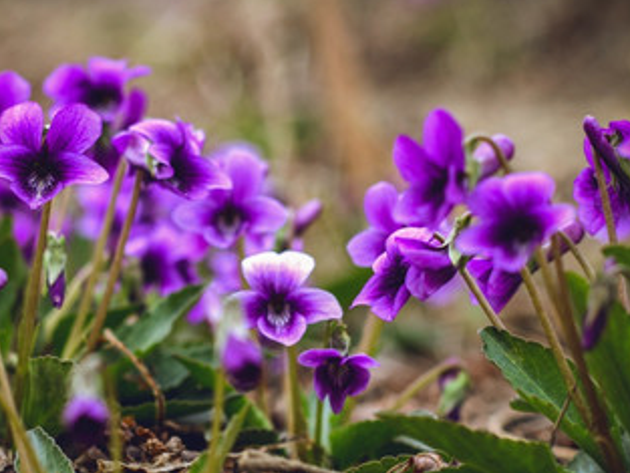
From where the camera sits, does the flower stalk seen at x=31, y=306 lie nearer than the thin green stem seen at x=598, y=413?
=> no
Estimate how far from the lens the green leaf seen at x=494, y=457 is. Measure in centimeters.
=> ~14.7 cm
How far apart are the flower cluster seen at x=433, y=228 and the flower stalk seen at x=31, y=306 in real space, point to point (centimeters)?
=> ~6.6 cm
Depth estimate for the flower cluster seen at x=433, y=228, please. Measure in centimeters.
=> ~15.6 cm
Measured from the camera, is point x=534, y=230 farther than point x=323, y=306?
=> no
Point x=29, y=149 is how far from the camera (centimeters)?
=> ~15.7 cm
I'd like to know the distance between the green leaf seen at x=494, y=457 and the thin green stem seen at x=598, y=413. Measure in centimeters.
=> ~1.6 cm
